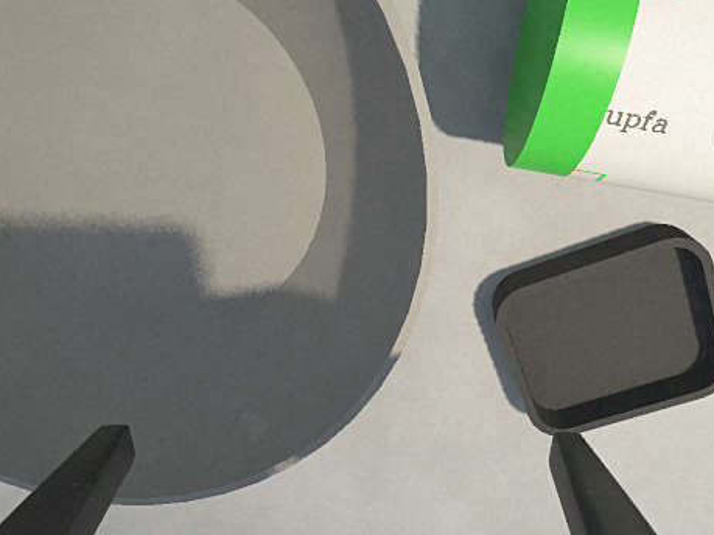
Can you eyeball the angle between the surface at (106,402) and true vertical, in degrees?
35
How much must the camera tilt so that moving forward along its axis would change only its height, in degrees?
20
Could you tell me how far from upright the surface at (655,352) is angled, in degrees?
90
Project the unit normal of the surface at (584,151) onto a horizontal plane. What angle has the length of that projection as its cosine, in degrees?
45
